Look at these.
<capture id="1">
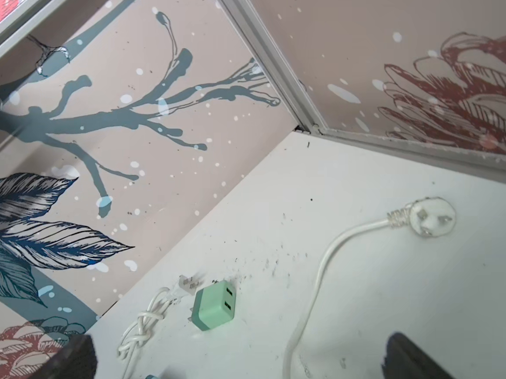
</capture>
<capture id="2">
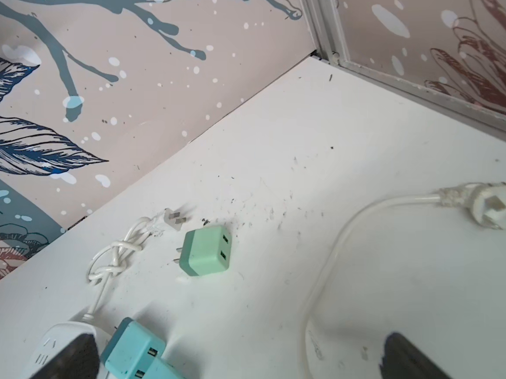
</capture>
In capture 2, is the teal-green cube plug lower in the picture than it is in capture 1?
no
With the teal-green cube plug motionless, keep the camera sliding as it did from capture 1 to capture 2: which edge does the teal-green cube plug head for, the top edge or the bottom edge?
the top edge
